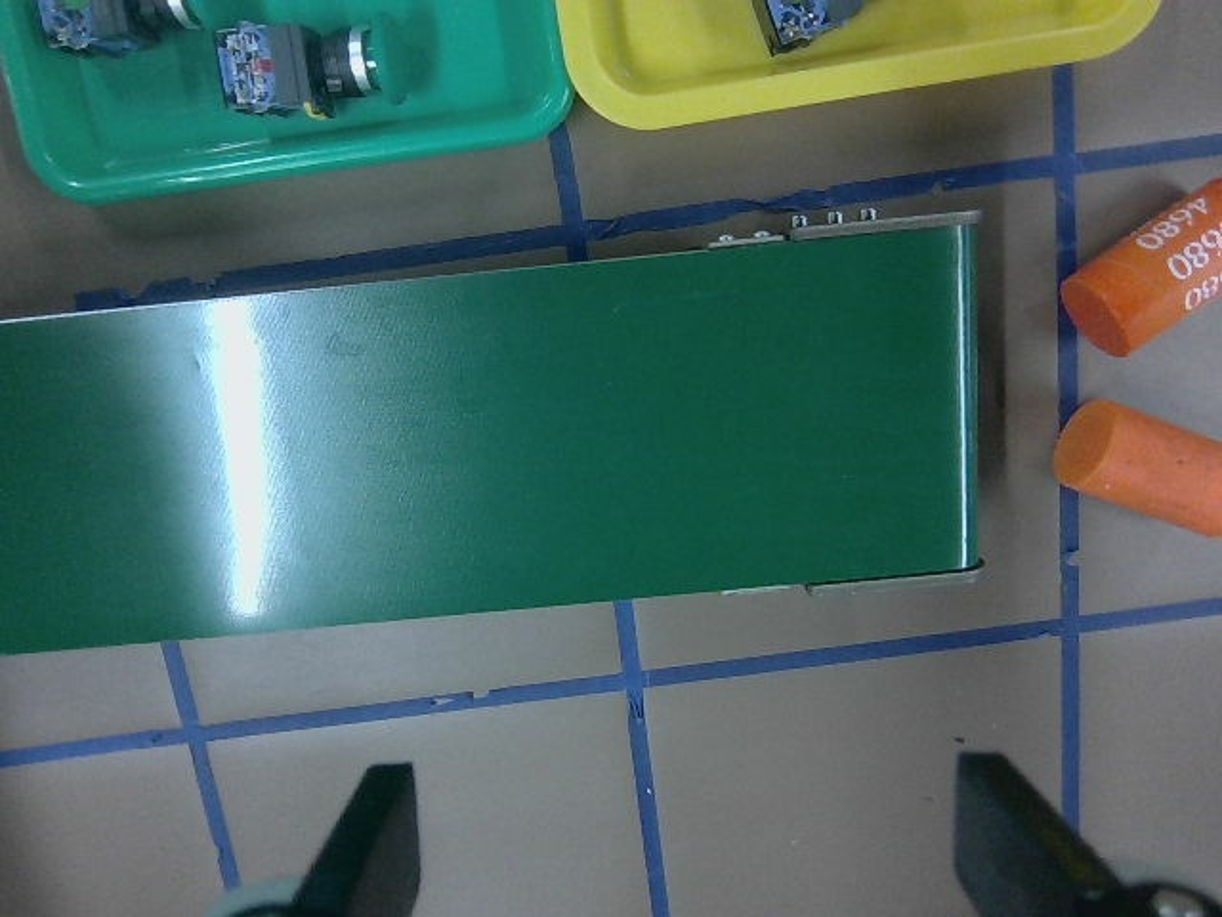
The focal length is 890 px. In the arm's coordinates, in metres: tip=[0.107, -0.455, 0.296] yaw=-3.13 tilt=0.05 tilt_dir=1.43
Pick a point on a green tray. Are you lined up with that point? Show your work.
Green tray: pixel (138, 125)
Spot straight below the gripper: (647, 504)
Gap right in the picture ≈ -0.235 m
Gap up in the picture ≈ 0.175 m
Picture right, in the arm's axes = (cos(yaw), sin(yaw)) = (cos(-3.13), sin(-3.13)) = (-1.000, -0.012)
Picture up, in the arm's axes = (-sin(yaw), cos(yaw)) = (0.012, -1.000)
Move = gap right · picture right + gap up · picture up = -0.235 · (-1.000, -0.012) + 0.175 · (0.012, -1.000) = (0.237, -0.172) m
Target = tip + move = (0.107, -0.455) + (0.237, -0.172) = (0.344, -0.627) m
Distance to move = √(0.237² + (-0.172)²) = 0.293 m
Lined up (within 0.02 m)? 0.293 ≥ 0.02, so no
